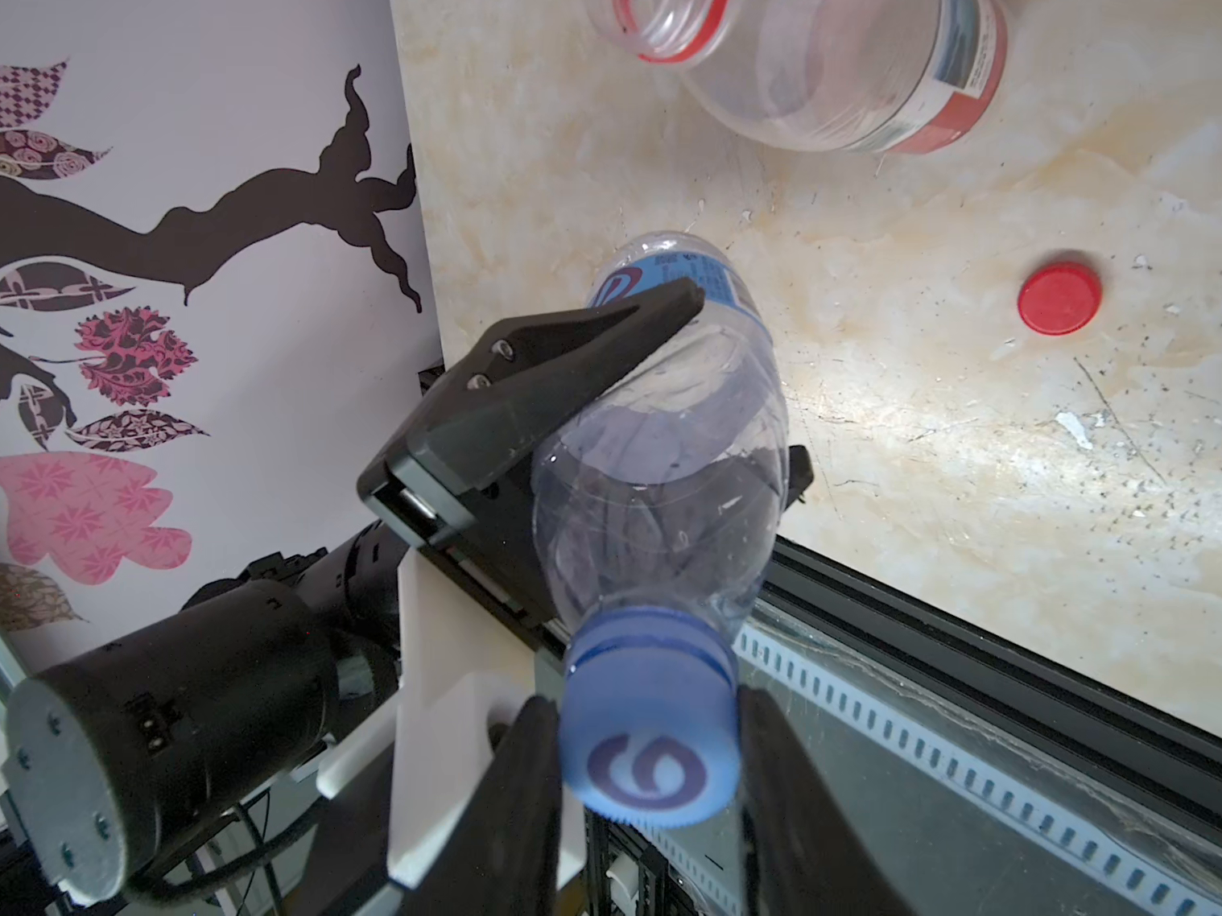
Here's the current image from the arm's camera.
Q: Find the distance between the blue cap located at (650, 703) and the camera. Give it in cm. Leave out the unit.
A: 8.4
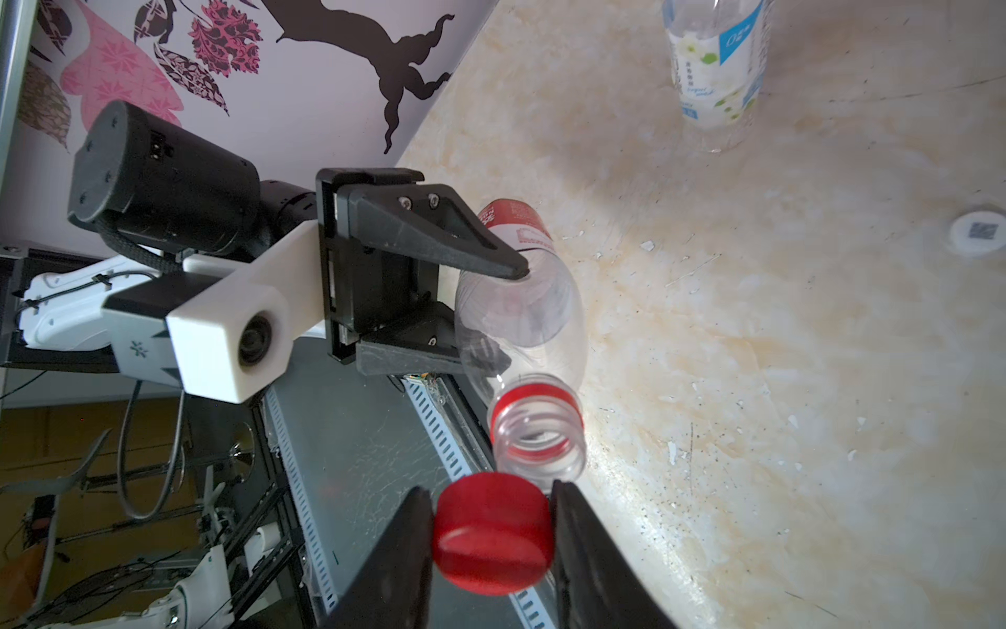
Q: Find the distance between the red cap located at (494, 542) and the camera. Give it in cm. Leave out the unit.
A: 8.1
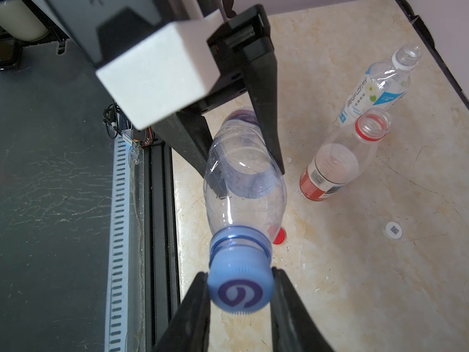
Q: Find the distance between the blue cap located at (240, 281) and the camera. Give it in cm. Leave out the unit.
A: 7.9
